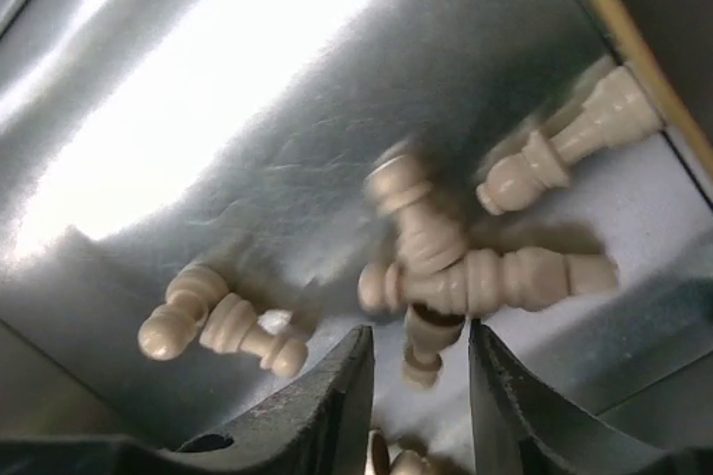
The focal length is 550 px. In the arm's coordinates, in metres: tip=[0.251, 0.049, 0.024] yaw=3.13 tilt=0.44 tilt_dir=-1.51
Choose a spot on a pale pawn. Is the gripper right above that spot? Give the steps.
Pale pawn: at (197, 290)
Going straight down, the gripper lands at: (422, 337)
Error right in the picture ≈ -0.060 m
Error up in the picture ≈ 0.011 m
Picture right, in the arm's axes = (cos(yaw), sin(yaw)) = (cos(3.13), sin(3.13)) = (-1.000, 0.012)
Picture up, in the arm's axes = (-sin(yaw), cos(yaw)) = (-0.012, -1.000)
Move = error right · picture right + error up · picture up = -0.060 · (-1.000, 0.012) + 0.011 · (-0.012, -1.000) = (0.060, -0.012) m
New position = tip + move = (0.251, 0.049) + (0.060, -0.012) = (0.311, 0.037) m
Distance to move = √(0.060² + (-0.012)²) = 0.061 m
Lined up (within 0.02 m)? 0.061 ≥ 0.02, so no
